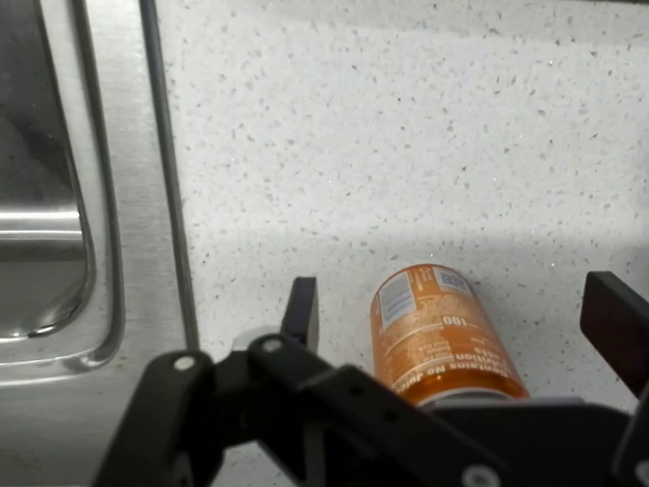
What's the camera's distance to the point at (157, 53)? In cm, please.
Close to 22.1 cm.

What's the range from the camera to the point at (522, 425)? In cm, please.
Close to 8.7 cm.

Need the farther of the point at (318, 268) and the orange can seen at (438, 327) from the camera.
The point at (318, 268) lies farther out.

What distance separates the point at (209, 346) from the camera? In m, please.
Maybe 0.272 m.

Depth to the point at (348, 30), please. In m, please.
It's 0.213 m away.

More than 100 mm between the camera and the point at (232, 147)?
Yes.

